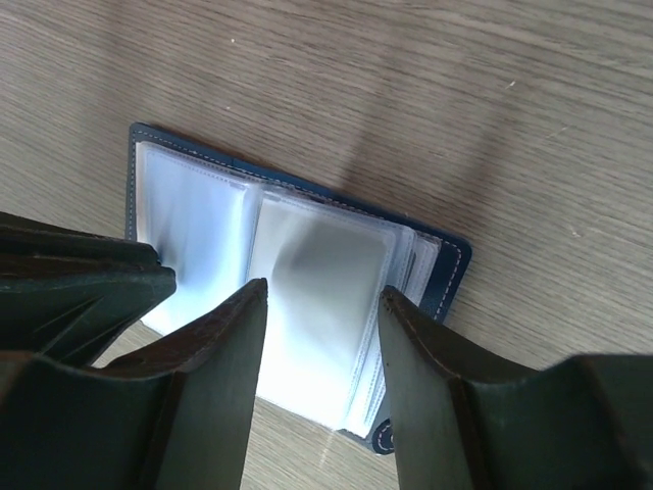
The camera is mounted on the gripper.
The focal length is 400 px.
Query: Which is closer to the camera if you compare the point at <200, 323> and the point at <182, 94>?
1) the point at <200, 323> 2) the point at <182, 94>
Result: 1)
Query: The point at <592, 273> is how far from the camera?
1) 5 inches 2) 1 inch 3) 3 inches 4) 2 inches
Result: 1)
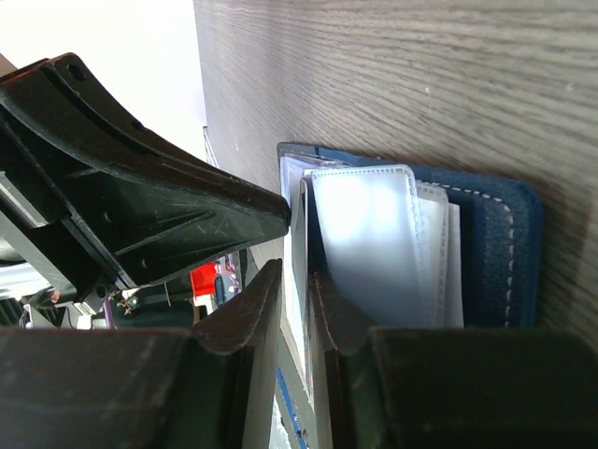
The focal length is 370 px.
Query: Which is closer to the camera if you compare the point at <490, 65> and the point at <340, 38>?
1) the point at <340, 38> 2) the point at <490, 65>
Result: 2)
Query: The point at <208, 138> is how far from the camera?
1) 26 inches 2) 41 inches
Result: 1)
